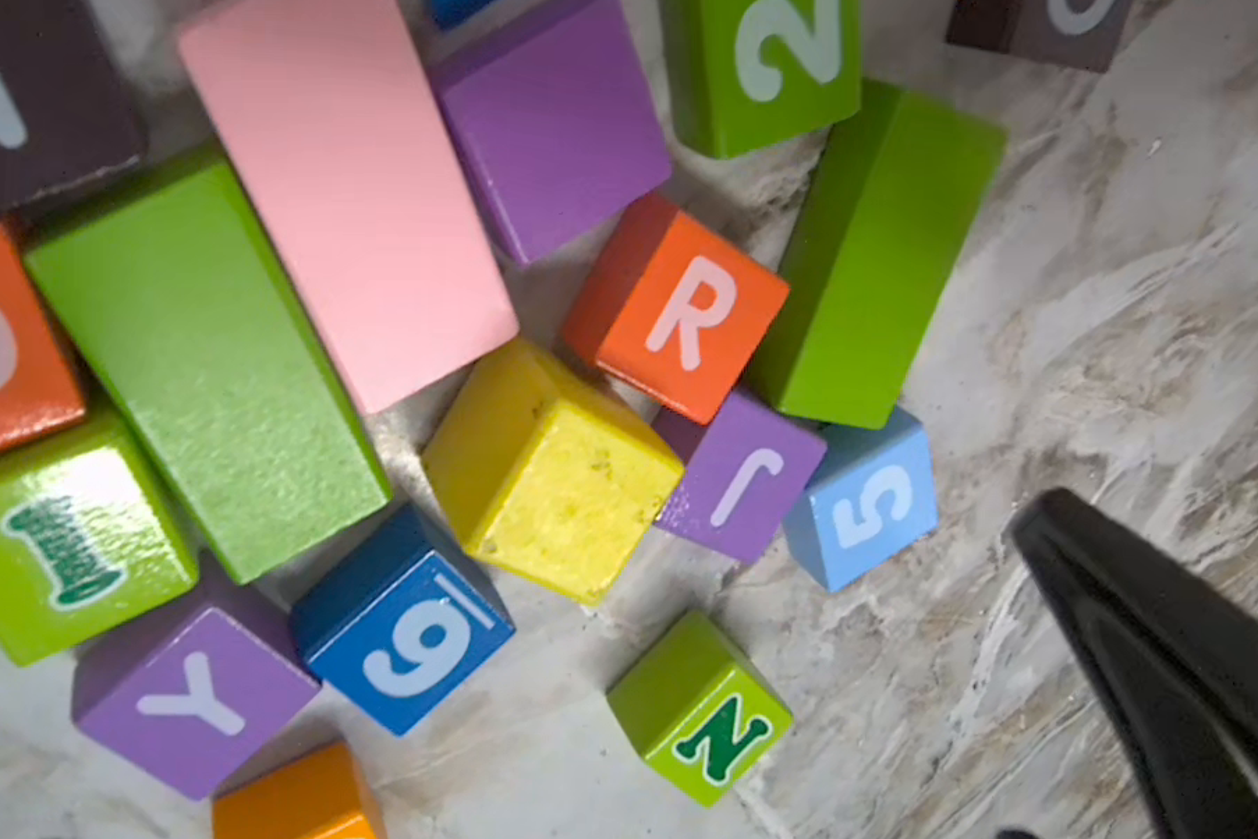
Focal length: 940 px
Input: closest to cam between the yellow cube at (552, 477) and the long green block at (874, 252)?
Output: yellow cube
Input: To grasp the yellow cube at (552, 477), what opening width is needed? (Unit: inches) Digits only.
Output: 1.5
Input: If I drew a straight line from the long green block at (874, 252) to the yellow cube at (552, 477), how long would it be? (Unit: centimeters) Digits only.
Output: 7.6
